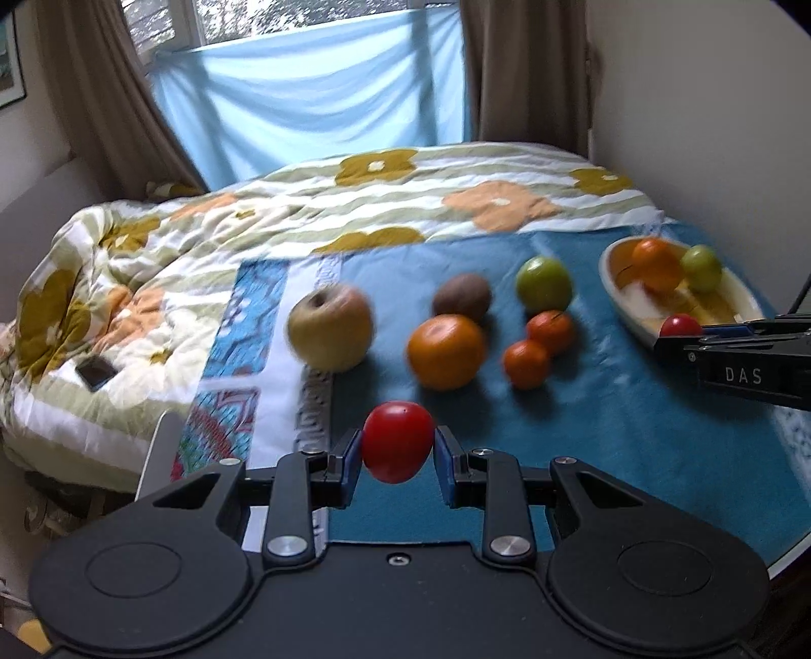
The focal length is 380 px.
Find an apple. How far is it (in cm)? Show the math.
Pixel: (330, 326)
Opposite edges: (294, 351), (370, 308)
Span in pixels = √((370 − 294)² + (351 − 308)²) = 87 px
Physical span ≈ 6.9 cm
Distance from the camera = focal length × physical span ÷ span in pixels = 380 × 6.9 ÷ 87 = 30.1 cm
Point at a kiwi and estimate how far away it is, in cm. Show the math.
Pixel: (466, 294)
Opposite edges: (437, 291), (491, 300)
Span in pixels = √((491 − 437)² + (300 − 291)²) = 55 px
Physical span ≈ 5.0 cm
Distance from the camera = focal length × physical span ÷ span in pixels = 380 × 5.0 ÷ 55 = 34.5 cm
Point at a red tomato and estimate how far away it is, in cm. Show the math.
Pixel: (398, 431)
Opposite edges: (391, 483), (402, 401)
Span in pixels = √((402 − 391)² + (483 − 401)²) = 83 px
Physical span ≈ 3.3 cm
Distance from the camera = focal length × physical span ÷ span in pixels = 380 × 3.3 ÷ 83 = 15.1 cm
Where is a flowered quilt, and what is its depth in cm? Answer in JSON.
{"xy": [133, 284], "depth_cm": 85.7}
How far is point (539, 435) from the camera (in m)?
0.257
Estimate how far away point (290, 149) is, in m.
1.447
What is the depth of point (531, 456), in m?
0.245
